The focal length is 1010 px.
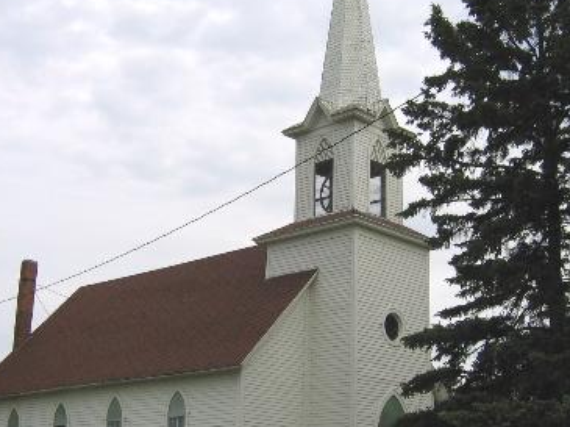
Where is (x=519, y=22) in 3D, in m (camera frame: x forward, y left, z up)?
(20.68, -4.76, 3.87)

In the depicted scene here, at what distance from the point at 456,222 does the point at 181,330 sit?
1465 centimetres

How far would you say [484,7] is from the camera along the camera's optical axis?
20917 mm

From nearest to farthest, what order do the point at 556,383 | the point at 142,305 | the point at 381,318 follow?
the point at 556,383 → the point at 381,318 → the point at 142,305

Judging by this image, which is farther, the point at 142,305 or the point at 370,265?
the point at 142,305

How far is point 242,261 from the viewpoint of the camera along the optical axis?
119ft

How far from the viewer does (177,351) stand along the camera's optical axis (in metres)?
32.1

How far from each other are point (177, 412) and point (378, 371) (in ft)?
20.8

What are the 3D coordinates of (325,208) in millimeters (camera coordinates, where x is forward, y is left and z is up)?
(33100, -1330, 152)

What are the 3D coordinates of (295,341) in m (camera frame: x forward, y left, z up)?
(30.82, -0.33, -3.92)

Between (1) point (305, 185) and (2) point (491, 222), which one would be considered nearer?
(2) point (491, 222)

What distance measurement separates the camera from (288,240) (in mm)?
32887

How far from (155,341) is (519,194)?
17411mm

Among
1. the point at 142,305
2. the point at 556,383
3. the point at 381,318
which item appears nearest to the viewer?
the point at 556,383

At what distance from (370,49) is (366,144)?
12.2 ft

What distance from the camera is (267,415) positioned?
29478mm

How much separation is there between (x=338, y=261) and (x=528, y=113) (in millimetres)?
11959

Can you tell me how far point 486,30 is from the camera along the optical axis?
20.9 meters

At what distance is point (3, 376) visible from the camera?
40269mm

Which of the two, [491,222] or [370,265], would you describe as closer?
[491,222]

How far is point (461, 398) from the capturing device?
19.4 m

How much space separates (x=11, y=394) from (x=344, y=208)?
614 inches

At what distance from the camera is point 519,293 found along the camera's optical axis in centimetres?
2030
